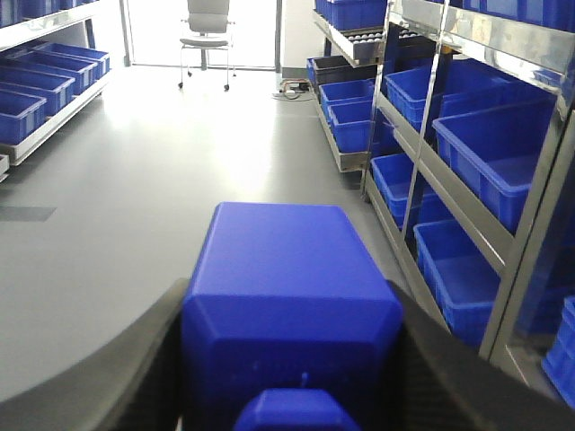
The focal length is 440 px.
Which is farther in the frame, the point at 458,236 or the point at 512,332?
the point at 458,236

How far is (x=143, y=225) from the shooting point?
202.5cm

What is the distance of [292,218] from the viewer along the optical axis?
13.6 cm

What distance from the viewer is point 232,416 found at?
90mm

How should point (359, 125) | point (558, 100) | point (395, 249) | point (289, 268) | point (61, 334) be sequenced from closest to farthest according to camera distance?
point (289, 268) < point (558, 100) < point (61, 334) < point (395, 249) < point (359, 125)

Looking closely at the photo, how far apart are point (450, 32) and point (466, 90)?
0.330 meters

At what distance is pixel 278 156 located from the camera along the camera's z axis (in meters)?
2.781

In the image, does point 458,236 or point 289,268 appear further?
point 458,236

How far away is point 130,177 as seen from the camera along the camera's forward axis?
2492 millimetres

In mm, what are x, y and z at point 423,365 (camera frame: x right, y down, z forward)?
(24, 29, 80)

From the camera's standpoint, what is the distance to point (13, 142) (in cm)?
227.7

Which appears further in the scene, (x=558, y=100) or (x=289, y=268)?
(x=558, y=100)

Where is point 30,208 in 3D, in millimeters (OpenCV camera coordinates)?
(-1240, 37, 2160)

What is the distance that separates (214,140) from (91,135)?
86.0 cm

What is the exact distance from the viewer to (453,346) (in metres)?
0.088

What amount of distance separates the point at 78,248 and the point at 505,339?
1.620 meters

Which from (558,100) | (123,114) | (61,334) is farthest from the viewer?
(123,114)

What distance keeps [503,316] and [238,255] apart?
1.001 metres

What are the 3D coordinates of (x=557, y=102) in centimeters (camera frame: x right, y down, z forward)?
(47.6, -17.4, 79.5)

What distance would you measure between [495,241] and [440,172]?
372mm

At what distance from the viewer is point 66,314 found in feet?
4.968

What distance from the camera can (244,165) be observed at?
2.650 m

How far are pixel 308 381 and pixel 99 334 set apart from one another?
1.529 m
